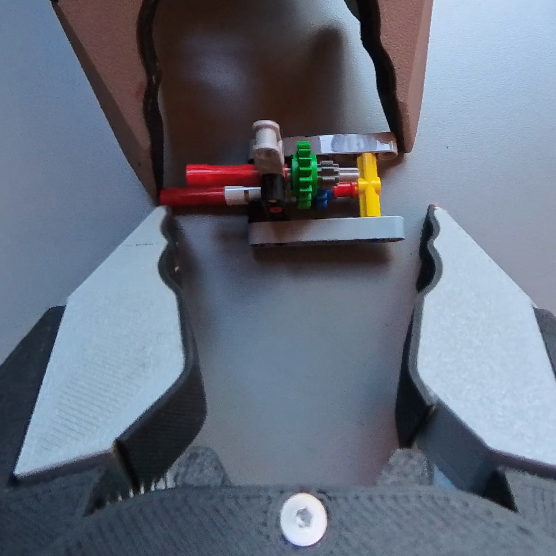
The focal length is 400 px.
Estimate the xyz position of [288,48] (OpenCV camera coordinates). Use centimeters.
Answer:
(0.5, -9.6, 15.9)

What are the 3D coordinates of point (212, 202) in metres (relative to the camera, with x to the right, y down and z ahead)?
(-0.023, -0.029, 0.147)

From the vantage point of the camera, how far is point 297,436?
13.9 centimetres

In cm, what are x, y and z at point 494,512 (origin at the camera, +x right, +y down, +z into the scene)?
(2.8, 2.9, 5.2)

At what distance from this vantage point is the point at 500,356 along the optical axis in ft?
0.251

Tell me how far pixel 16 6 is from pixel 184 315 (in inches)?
6.74

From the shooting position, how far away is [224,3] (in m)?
0.163

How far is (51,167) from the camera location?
157 mm

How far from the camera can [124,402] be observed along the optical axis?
7.2cm

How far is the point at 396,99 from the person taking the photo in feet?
0.413

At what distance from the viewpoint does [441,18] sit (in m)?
0.157

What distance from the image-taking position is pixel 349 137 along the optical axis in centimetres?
14.3

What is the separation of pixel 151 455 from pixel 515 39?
0.644 ft

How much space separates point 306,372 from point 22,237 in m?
0.115

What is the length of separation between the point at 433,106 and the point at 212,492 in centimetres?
15.5

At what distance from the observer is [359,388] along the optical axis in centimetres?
14.0
